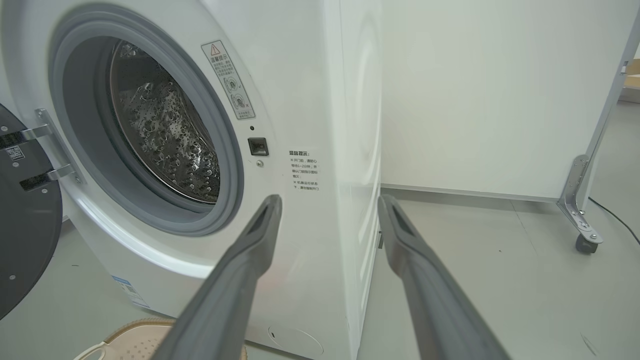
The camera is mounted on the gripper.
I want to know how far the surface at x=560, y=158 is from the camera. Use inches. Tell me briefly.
30 inches.

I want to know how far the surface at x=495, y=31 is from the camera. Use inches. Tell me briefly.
26 inches.

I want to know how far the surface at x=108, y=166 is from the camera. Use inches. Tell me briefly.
17 inches.

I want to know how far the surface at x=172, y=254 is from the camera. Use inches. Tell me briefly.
19 inches.

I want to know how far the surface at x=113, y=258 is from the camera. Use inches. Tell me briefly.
21 inches.

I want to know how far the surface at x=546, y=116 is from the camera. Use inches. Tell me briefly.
28 inches.

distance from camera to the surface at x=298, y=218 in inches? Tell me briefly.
The surface at x=298, y=218 sits about 12 inches away.

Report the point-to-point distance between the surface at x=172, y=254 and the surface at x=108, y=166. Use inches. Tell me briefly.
Approximately 8 inches.

